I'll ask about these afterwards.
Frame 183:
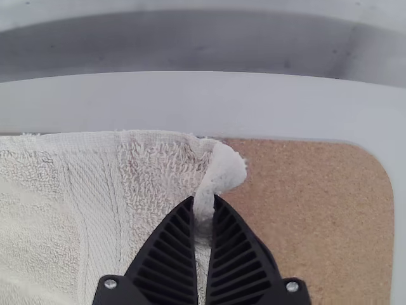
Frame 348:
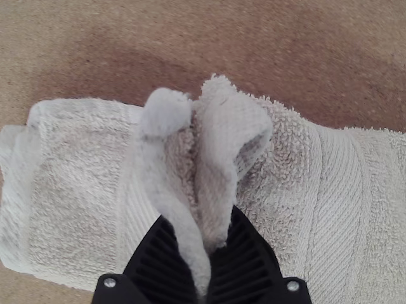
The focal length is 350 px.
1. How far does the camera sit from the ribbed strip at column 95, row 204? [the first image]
Depth: 21.9 centimetres.
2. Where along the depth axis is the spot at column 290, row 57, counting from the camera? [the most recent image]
It's roughly 17.1 centimetres from the lens.
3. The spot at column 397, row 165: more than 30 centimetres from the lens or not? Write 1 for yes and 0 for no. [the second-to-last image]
0
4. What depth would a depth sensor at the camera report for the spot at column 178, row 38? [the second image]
Looks like 17.0 centimetres.
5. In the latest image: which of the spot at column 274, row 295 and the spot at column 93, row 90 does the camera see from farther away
The spot at column 93, row 90 is the farther one.
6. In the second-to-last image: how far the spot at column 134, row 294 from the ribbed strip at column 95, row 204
Best guess: 14.2 centimetres.
